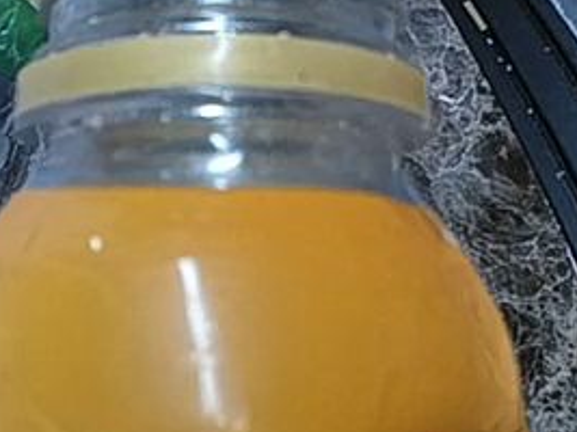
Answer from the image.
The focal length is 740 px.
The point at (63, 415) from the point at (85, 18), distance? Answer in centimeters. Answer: 4
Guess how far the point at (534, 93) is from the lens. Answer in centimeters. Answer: 39
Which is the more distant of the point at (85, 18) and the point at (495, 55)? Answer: point at (495, 55)
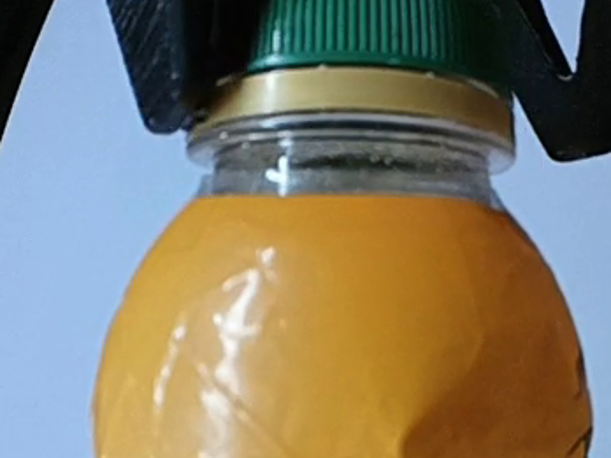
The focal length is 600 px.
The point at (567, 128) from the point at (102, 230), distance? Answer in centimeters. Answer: 67
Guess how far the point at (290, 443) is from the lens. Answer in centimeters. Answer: 5
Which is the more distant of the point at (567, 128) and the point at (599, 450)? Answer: point at (599, 450)
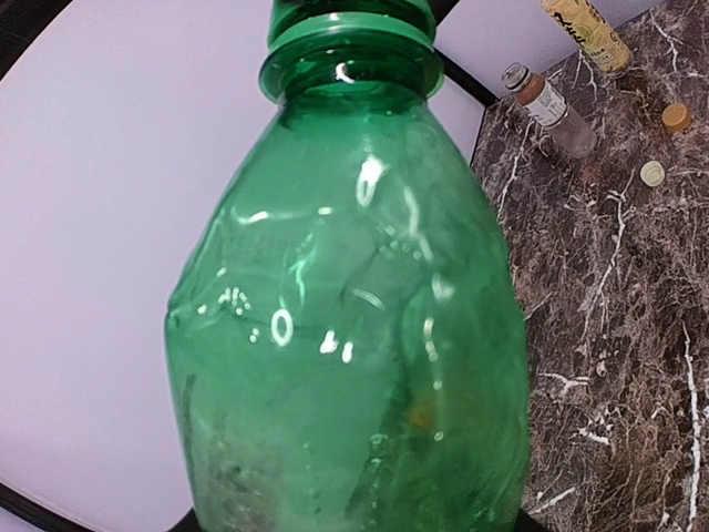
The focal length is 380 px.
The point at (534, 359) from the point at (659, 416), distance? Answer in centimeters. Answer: 18
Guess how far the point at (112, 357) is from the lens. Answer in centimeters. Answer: 50
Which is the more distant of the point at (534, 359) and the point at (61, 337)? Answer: point at (61, 337)
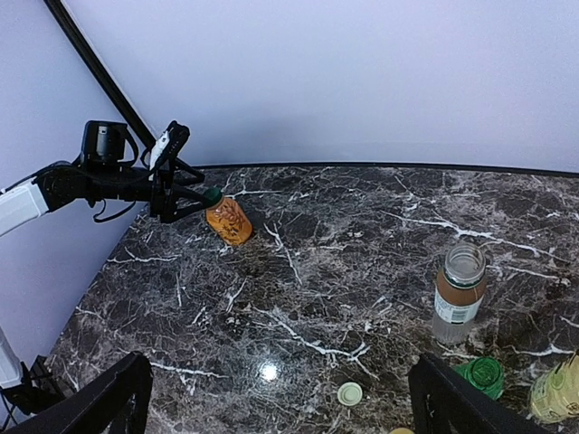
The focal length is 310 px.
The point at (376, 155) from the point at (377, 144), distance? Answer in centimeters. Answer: 3
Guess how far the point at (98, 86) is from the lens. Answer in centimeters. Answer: 74
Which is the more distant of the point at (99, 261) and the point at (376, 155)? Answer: point at (99, 261)
